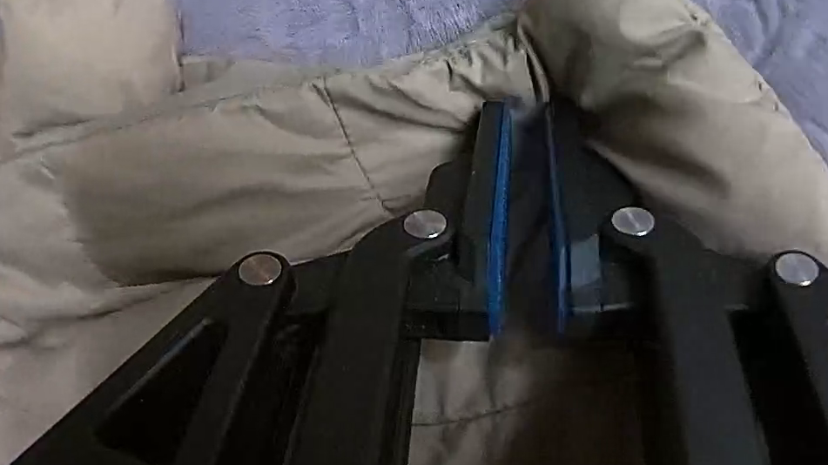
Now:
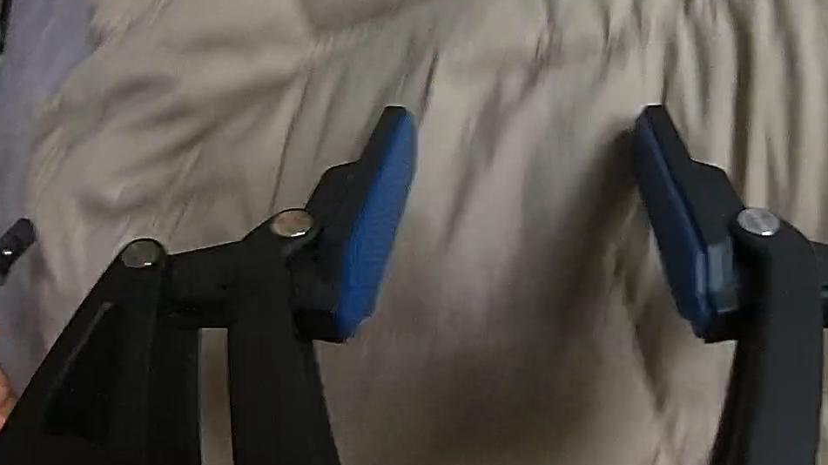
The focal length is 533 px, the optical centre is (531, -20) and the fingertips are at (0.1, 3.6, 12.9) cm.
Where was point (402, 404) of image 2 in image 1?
out of view
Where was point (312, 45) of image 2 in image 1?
[111, 284]
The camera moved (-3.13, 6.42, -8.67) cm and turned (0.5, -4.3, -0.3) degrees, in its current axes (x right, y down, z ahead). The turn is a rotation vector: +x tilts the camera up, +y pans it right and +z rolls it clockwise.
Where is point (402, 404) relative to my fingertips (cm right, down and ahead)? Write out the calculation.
Match in image 1: out of view, so can't triangulate
Estimated depth ≈ 10.7 cm
Right of the camera ≈ -3.5 cm
Down from the camera ≈ 11.5 cm
Offset = (right, down, depth) - fingertips = (-3.5, 11.5, 10.7) - (0.1, 3.6, 12.9) = (-3.6, 7.9, -2.2) cm
Between the fingers? no
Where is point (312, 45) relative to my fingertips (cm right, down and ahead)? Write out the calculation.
Match in image 1: (111, 284)
Lens distortion: too large to triangulate
Estimated depth ≈ 17.9 cm
Right of the camera ≈ -7.9 cm
Down from the camera ≈ 2.3 cm
Offset = (right, down, depth) - fingertips = (-7.9, 2.3, 17.9) - (0.1, 3.6, 12.9) = (-8.0, -1.3, 5.0) cm
Between the fingers? no
